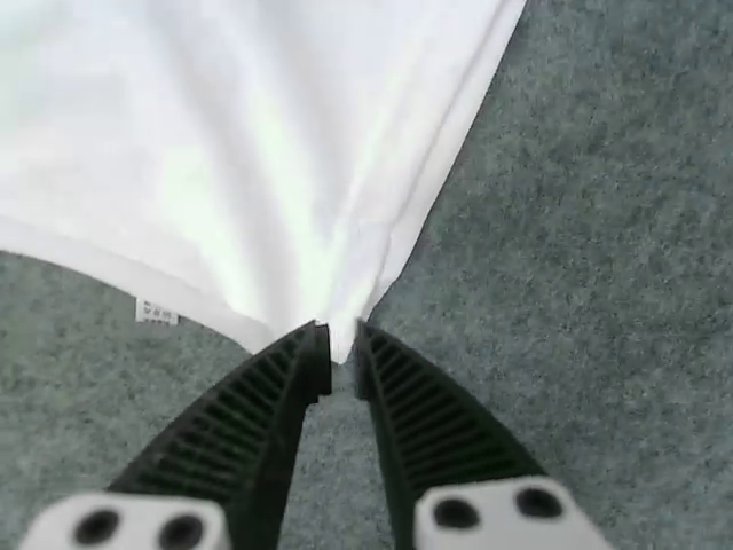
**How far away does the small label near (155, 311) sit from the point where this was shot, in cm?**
The camera is 16.7 centimeters from the small label near (155, 311).

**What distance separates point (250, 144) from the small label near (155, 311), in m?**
Best guess: 0.061 meters.

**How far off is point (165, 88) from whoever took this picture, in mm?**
The camera is 154 millimeters from point (165, 88).

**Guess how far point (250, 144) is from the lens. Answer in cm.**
Estimated at 16.0 centimeters.

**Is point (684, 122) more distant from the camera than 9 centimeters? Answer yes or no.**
Yes

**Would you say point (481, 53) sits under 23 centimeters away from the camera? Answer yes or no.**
Yes

